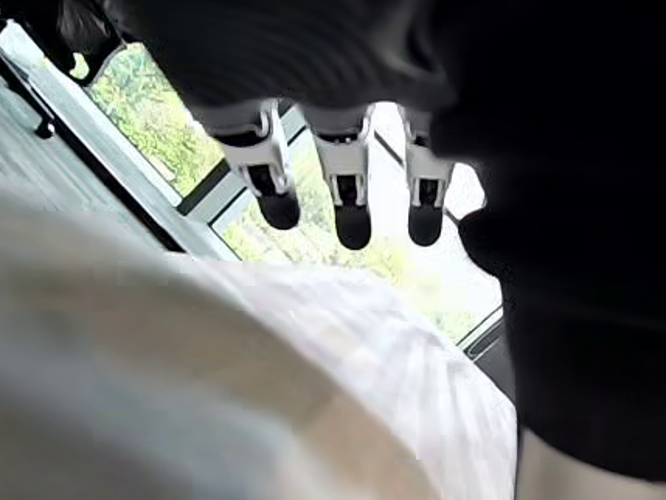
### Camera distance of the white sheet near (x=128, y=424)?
10.5 centimeters

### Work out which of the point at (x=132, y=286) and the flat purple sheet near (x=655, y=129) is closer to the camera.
no flat purple sheet visible

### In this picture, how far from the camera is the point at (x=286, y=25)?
7.6 centimeters

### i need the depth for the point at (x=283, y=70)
8.4 centimeters

